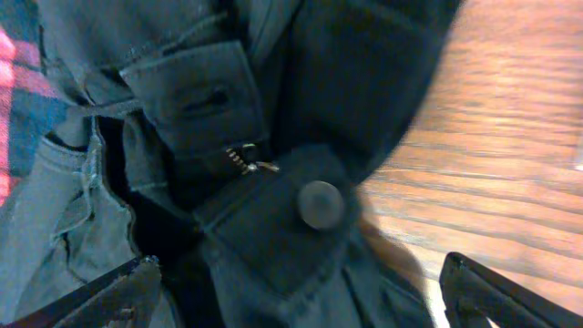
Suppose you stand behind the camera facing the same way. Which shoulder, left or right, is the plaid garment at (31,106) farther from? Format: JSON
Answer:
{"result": "right"}
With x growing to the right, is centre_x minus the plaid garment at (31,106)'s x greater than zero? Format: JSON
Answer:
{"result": "yes"}
